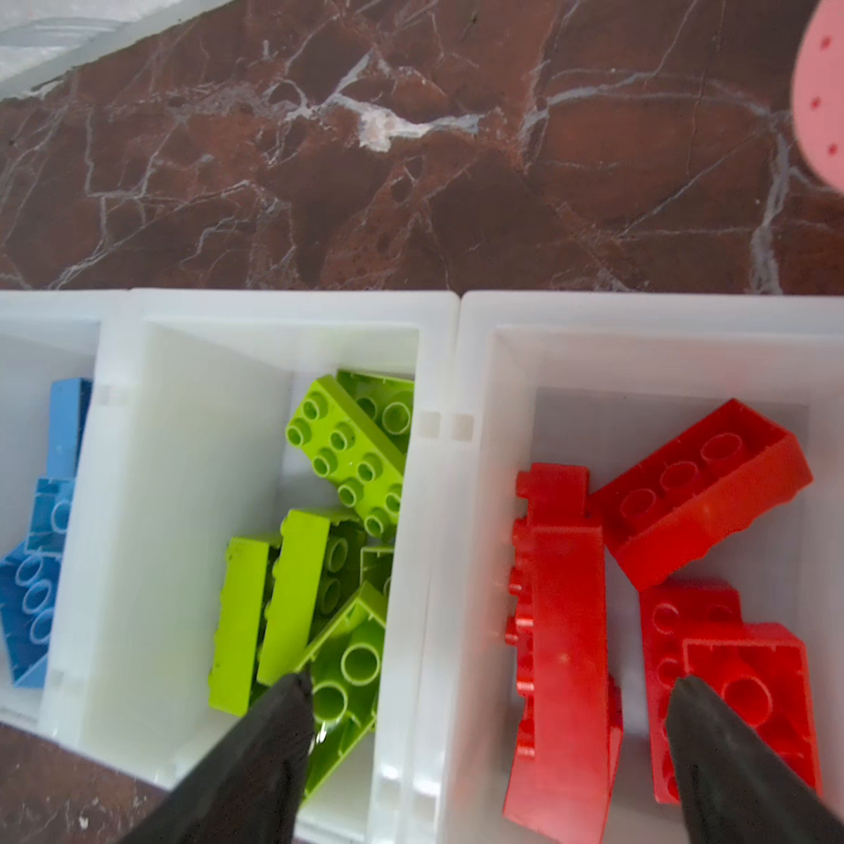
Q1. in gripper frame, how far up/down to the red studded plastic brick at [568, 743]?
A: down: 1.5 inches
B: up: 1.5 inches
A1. A

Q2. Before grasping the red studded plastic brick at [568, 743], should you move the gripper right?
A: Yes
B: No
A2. A

